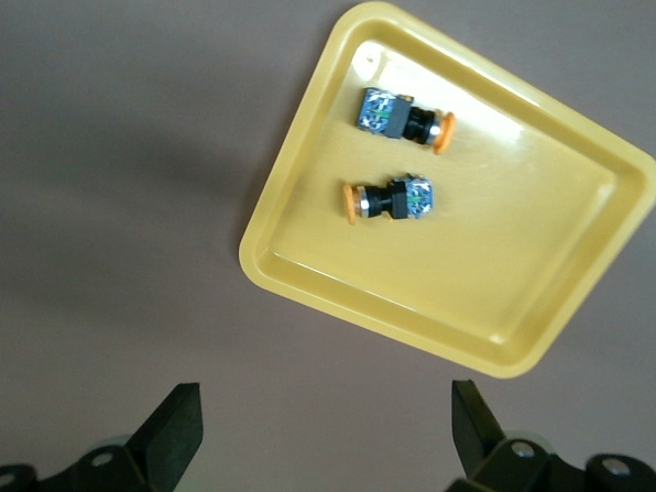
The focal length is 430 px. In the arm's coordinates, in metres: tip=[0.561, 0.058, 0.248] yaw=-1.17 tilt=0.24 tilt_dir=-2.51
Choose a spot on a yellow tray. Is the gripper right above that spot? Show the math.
Yellow tray: at (478, 282)
Spot straight below the gripper: (324, 205)
Error right in the image ≈ 0.156 m
Error up in the image ≈ -0.088 m
Image right, in the arm's axes = (cos(yaw), sin(yaw)) = (cos(-1.17), sin(-1.17)) = (0.390, -0.921)
Image up, in the arm's axes = (-sin(yaw), cos(yaw)) = (0.921, 0.390)
Move = error right * image right + error up * image up = 0.156 * (0.390, -0.921) + (-0.088) * (0.921, 0.390) = (-0.020, -0.178) m
New position = tip + move = (0.561, 0.058) + (-0.020, -0.178) = (0.541, -0.120) m
Distance to move = sqrt((-0.020)^2 + (-0.178)^2) = 0.179 m
Lined up (within 0.02 m)? 0.179 >= 0.02, so no
